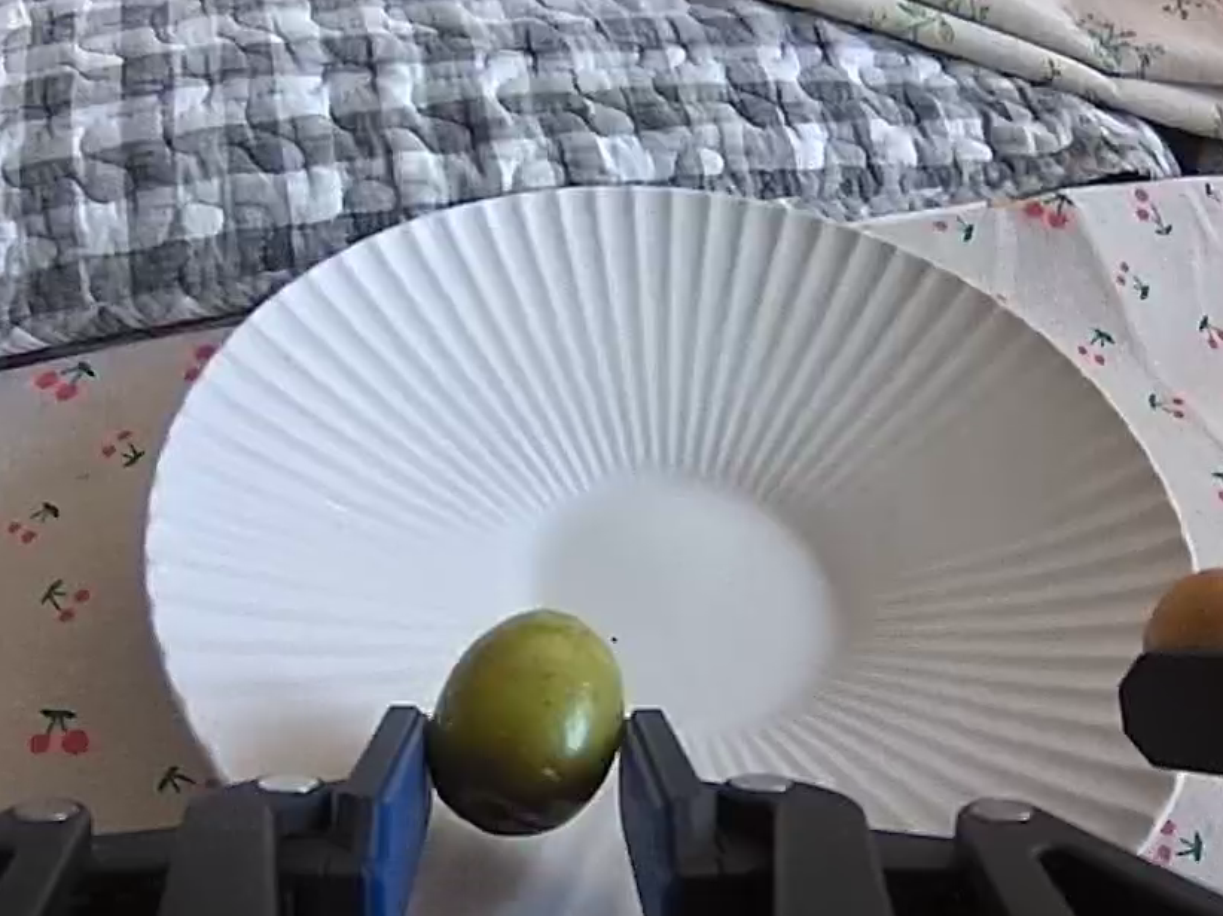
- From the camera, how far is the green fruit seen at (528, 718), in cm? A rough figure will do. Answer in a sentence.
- The camera sees the green fruit seen at (528, 718) at a depth of 14 cm.
